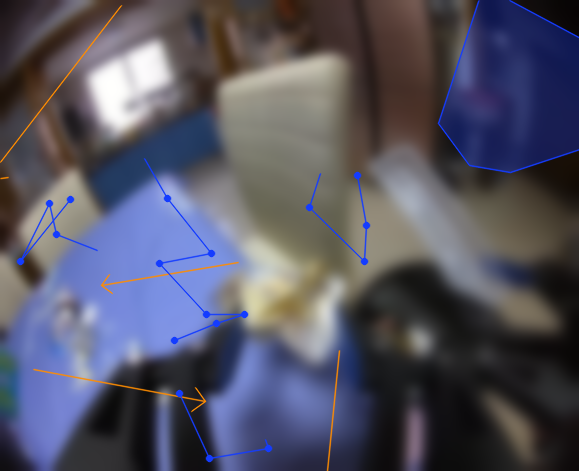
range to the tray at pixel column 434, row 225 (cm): 17.0
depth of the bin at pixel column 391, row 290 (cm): 30.7
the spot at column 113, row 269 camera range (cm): 30.5
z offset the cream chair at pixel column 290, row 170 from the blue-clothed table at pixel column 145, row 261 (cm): 8.7
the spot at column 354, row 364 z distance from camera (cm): 6.8
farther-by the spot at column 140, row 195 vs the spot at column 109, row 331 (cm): 29.4
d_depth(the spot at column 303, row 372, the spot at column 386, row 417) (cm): 11.6
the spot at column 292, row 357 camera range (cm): 16.9
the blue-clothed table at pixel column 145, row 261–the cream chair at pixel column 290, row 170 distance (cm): 29.3
